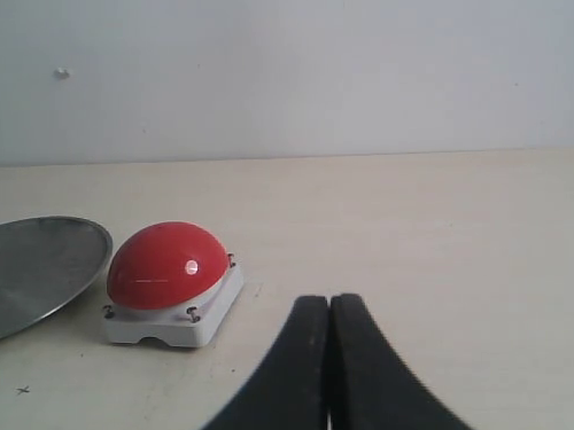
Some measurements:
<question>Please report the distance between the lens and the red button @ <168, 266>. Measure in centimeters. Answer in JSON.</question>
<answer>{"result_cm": 40.5}</answer>
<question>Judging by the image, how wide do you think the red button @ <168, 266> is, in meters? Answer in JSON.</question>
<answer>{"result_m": 0.102}</answer>
